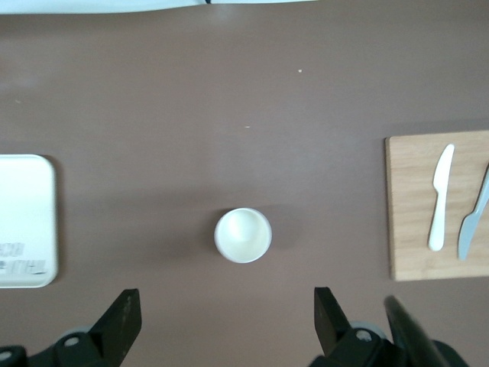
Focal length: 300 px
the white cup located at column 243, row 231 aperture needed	3 inches
